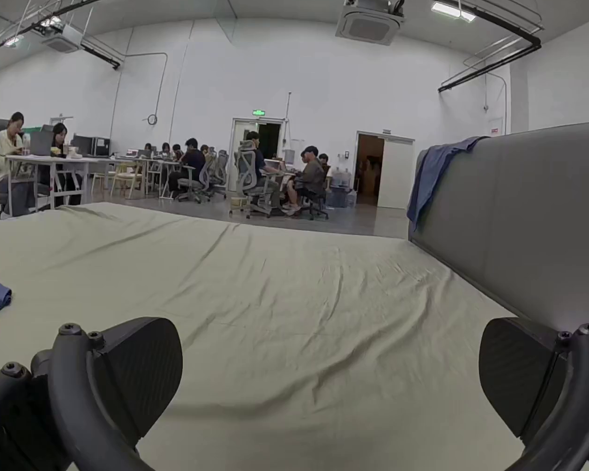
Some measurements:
The depth of the spot at pixel [240, 245] minus the depth of the spot at pixel [544, 159] comes out to 63.3 cm.
The depth of the spot at pixel [145, 190] minus the depth of the spot at pixel [536, 261] comes out to 452.9 cm.
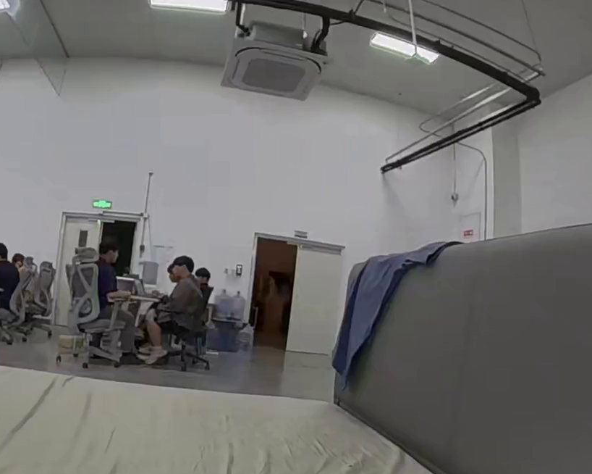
The depth of the spot at pixel [171, 64] minus the depth of the spot at pixel [462, 259] comes out to 672.0 cm.
The depth of the spot at pixel [370, 111] minus the depth of the spot at pixel [103, 76] comes out to 137.9 cm.
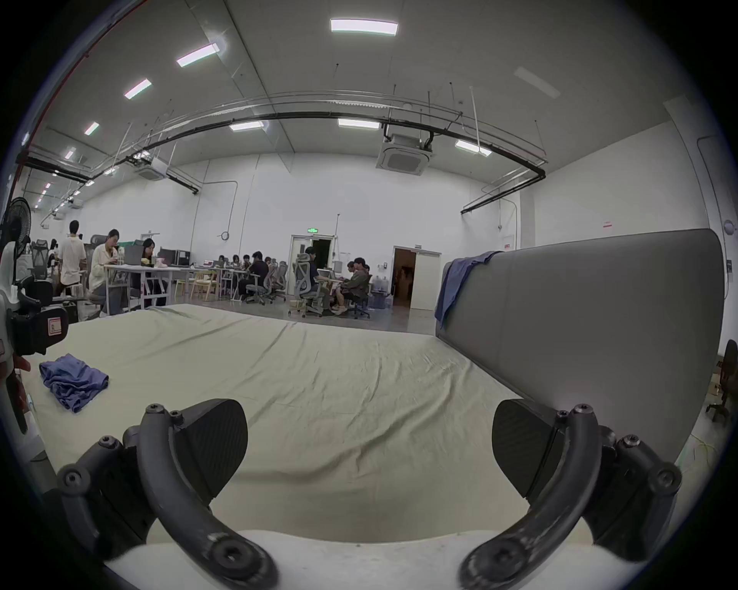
The depth of the spot at pixel [326, 236] minus the depth of the spot at pixel [484, 426] comes out to 670.1 cm.
